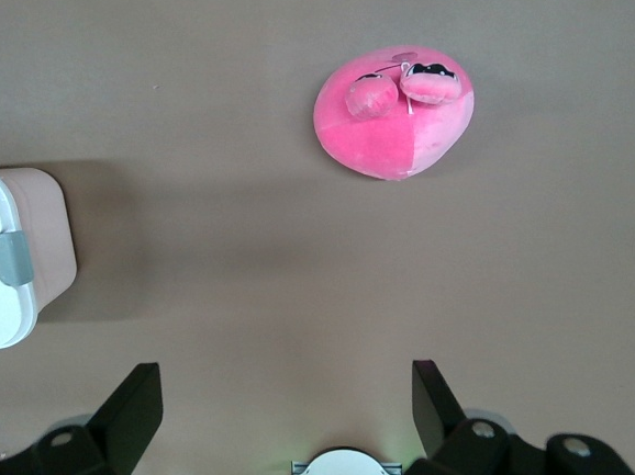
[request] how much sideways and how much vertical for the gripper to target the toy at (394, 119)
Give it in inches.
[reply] 3.8 to the right, then 4.9 up
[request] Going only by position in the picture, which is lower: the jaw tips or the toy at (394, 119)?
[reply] the jaw tips
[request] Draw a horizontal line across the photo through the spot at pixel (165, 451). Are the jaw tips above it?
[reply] yes
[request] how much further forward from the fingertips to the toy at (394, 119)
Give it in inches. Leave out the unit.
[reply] 11.4
